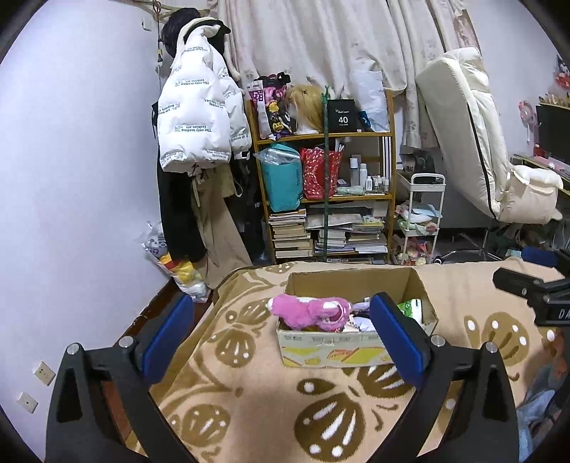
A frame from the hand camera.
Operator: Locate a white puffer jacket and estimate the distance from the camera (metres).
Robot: (199, 121), 0.669 metres
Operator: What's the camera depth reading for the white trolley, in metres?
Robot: 0.918
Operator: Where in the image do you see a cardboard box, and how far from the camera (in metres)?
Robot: (320, 351), 0.294 metres
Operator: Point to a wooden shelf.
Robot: (356, 197)
